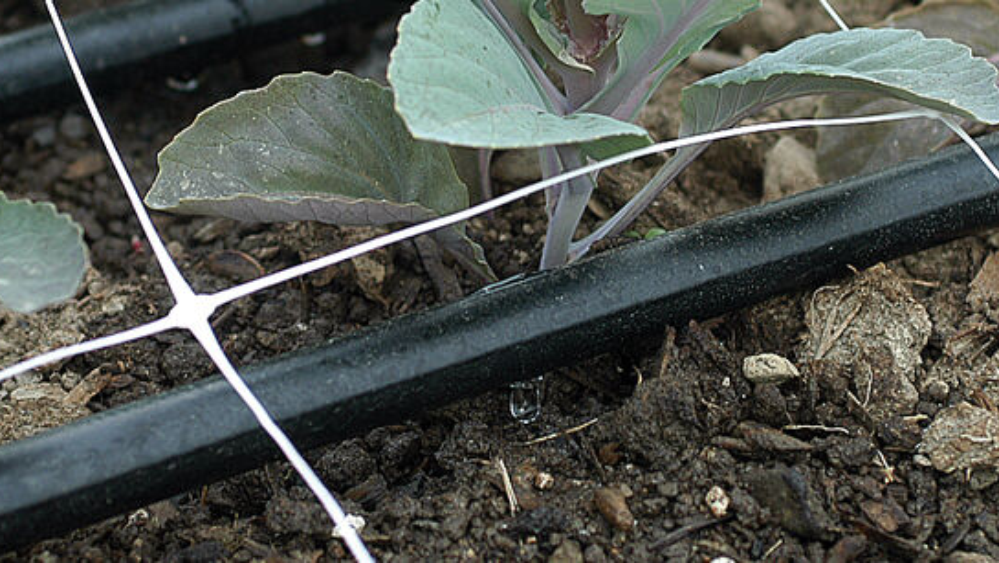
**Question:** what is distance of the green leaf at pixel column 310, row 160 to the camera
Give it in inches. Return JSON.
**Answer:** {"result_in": 15.4}

